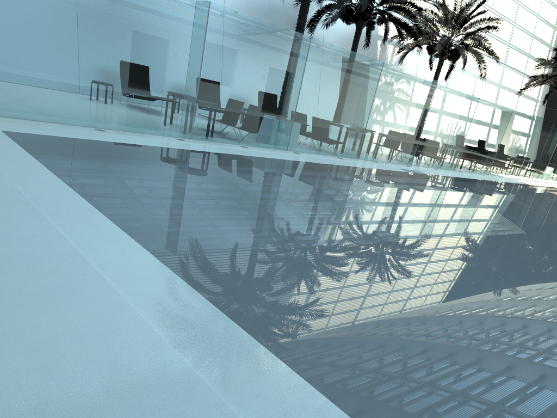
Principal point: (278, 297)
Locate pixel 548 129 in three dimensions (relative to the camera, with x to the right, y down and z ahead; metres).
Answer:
(12.14, -7.56, 21.36)

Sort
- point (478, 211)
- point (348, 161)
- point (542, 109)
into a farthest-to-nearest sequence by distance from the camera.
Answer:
point (542, 109)
point (348, 161)
point (478, 211)

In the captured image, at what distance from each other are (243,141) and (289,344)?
915cm

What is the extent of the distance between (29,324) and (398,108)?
13993 mm

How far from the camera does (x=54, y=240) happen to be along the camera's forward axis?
12.1 ft

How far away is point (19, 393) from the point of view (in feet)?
6.79

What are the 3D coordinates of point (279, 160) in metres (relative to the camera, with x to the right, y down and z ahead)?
(0.03, -3.09, 10.71)

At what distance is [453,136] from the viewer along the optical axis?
16.8 m

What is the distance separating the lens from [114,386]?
225 centimetres

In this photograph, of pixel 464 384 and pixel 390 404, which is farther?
pixel 464 384

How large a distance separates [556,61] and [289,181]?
21612mm

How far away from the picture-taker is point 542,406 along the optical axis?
3058mm

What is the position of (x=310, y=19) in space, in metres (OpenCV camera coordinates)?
(1.27, -10.88, 18.57)

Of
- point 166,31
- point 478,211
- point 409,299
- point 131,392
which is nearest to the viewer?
point 131,392

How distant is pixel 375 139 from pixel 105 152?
30.1 ft

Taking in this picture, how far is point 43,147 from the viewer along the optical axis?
22.1 feet

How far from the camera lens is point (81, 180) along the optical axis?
560 centimetres

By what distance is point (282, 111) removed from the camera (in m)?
11.6

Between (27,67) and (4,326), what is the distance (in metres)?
7.22

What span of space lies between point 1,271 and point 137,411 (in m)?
1.61

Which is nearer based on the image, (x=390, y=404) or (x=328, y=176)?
(x=390, y=404)

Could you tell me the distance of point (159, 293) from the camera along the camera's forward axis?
3316 mm

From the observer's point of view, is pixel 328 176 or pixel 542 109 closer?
pixel 328 176
